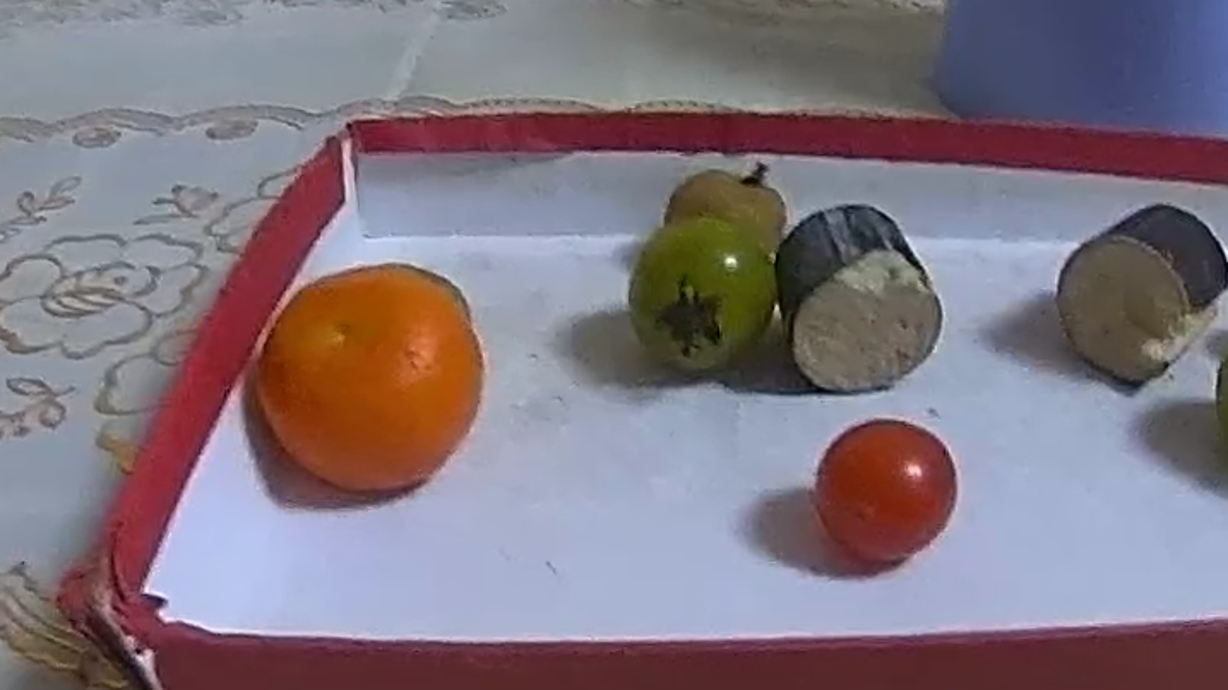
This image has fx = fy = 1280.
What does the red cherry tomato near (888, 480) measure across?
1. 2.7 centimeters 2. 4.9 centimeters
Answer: 1. 2.7 centimeters
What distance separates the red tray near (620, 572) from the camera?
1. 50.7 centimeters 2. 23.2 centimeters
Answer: 2. 23.2 centimeters
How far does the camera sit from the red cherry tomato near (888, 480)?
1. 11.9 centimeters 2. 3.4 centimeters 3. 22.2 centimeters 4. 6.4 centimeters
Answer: 3. 22.2 centimeters
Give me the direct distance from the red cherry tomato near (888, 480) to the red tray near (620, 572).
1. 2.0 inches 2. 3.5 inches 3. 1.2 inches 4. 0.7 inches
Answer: 1. 2.0 inches
